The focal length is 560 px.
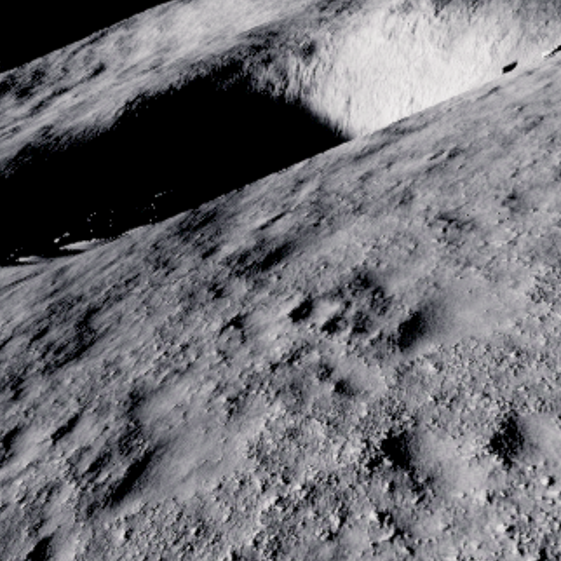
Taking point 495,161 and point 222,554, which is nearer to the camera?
point 222,554

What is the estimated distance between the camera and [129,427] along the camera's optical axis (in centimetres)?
737

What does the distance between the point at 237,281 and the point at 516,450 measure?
20.7 ft

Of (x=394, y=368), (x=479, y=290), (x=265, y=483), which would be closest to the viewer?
(x=265, y=483)

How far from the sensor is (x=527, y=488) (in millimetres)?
5060

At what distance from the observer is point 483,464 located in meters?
5.42

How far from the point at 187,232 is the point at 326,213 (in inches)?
149

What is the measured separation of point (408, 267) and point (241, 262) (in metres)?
3.55

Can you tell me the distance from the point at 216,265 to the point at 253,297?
2079 mm

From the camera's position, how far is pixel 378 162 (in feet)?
48.1

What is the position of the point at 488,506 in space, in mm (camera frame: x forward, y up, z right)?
(4969, -2009, 1816)

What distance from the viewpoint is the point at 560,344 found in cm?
677

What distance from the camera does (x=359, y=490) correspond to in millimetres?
5438

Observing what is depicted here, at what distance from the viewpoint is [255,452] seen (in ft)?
20.7

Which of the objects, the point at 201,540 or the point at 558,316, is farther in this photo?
the point at 558,316

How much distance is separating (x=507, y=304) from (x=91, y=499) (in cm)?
583

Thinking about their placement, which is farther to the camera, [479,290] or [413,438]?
[479,290]

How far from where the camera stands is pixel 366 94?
3361 inches

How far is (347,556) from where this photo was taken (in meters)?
4.76

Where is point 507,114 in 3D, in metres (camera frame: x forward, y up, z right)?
(14.87, 3.63, 5.08)

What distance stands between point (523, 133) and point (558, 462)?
961cm

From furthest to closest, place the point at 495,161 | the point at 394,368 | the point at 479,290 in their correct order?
the point at 495,161
the point at 479,290
the point at 394,368

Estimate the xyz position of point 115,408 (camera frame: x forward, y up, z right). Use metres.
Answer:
(7.89, -1.91, -2.47)
